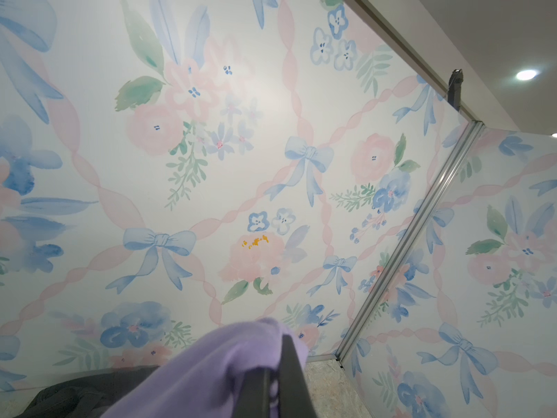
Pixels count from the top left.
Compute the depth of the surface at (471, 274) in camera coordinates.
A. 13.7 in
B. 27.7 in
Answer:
B
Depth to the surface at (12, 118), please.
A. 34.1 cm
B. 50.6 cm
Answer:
A
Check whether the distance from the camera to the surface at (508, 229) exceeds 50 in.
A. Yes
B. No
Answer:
B
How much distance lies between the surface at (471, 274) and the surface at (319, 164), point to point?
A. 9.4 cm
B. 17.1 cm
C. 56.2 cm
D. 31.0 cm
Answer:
C
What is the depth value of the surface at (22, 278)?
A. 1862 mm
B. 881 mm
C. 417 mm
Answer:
C
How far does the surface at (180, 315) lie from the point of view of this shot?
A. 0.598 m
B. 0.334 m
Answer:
A
